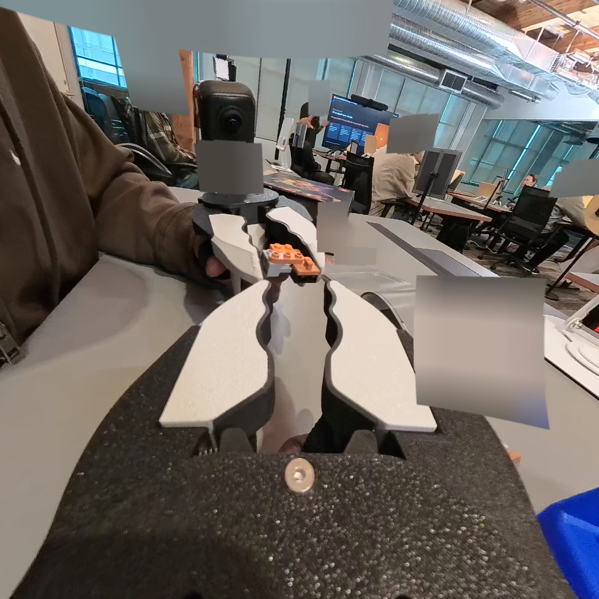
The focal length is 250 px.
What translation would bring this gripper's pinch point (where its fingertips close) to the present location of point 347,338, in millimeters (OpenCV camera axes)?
(18, 22, -55)

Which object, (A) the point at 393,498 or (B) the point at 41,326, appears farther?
(B) the point at 41,326

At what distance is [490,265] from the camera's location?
3637 millimetres

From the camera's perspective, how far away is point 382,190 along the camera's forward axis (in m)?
2.283

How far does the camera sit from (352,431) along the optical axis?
2.80 inches

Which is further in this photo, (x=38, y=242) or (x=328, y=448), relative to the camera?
(x=38, y=242)

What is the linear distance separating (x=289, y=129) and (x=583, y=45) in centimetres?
567.0

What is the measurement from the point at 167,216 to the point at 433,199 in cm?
306.6

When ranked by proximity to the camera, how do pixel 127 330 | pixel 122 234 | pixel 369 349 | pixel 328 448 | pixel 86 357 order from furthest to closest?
pixel 122 234 > pixel 127 330 > pixel 86 357 > pixel 328 448 > pixel 369 349

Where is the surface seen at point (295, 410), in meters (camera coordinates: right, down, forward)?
(-0.003, 0.088, 0.199)

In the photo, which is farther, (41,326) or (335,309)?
(41,326)

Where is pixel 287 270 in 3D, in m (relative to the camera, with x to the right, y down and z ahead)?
(-0.008, -0.019, 0.162)

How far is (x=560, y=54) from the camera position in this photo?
164.62 inches

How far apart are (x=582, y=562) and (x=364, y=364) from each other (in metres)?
0.139

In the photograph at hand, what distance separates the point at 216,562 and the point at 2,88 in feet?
1.052

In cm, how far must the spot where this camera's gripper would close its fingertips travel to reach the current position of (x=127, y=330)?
18.6

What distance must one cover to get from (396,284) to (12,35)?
0.471m

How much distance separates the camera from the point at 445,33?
13.160 feet

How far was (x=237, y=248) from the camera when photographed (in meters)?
0.167

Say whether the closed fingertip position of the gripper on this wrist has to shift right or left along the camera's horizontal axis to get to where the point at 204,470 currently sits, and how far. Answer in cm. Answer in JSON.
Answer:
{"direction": "left", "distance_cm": 1.9}

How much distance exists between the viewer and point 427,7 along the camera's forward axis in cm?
358.2

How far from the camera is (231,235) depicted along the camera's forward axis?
0.180m

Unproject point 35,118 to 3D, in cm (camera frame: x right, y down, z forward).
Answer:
(-23.5, -16.1, 22.3)

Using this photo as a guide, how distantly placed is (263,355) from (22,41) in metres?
0.341

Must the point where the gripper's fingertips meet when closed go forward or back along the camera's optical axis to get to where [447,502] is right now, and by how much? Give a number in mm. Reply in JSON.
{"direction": "back", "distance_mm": 98}

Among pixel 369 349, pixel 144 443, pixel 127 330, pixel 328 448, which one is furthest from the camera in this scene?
pixel 127 330

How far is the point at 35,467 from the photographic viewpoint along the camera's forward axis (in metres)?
0.139
